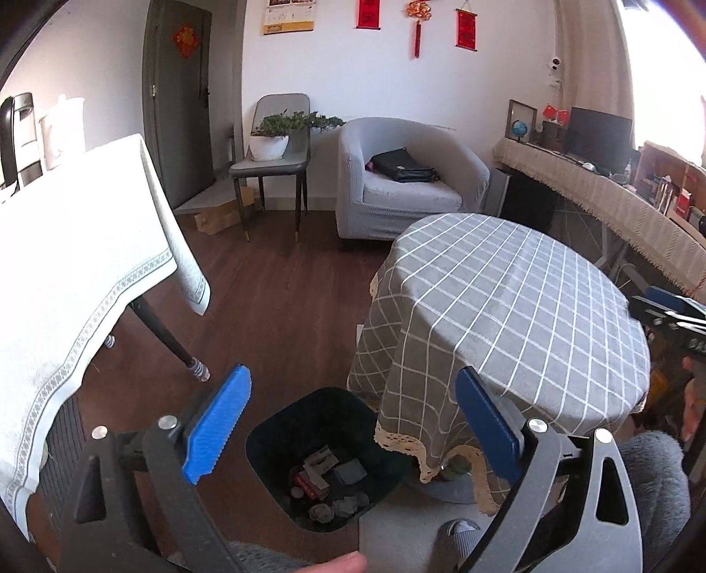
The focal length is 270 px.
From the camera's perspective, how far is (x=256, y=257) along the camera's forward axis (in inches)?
52.11

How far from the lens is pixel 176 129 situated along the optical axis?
1661 millimetres

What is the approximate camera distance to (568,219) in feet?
4.366

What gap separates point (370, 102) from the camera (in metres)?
1.369

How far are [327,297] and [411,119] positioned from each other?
1254 mm

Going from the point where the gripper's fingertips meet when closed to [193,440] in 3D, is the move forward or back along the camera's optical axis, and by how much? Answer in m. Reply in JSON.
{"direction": "back", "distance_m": 0.070}

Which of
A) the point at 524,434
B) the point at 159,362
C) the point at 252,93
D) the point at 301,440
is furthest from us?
the point at 252,93

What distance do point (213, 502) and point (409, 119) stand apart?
6.627ft

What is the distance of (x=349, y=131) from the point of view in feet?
3.844

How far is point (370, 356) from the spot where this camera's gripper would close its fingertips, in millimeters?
317

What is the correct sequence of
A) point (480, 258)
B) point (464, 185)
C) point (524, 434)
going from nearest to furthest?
point (524, 434) → point (480, 258) → point (464, 185)

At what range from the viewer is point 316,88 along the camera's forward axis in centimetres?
131.4

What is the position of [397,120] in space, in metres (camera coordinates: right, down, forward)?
(0.281, -1.040, 1.400)

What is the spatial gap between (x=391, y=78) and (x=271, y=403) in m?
1.782

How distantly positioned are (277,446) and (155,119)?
2362mm

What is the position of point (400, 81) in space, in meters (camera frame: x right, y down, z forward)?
(0.301, -1.288, 1.275)

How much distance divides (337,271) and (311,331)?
0.382 metres

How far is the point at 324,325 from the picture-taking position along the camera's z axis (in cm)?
97.8

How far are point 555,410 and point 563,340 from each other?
11.0 centimetres

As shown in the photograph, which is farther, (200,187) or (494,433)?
(200,187)

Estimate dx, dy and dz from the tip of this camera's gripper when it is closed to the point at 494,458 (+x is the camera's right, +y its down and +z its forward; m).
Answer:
(0.047, 0.019, -0.064)

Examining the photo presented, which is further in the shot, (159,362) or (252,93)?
(252,93)

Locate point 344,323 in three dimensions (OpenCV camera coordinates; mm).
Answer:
(-25, 115, 991)

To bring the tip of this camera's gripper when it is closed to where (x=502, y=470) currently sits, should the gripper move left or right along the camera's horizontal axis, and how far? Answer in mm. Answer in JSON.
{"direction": "right", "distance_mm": 47}

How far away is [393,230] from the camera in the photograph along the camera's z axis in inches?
49.15

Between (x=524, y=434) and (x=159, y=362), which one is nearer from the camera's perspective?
(x=524, y=434)

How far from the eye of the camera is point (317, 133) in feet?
4.823
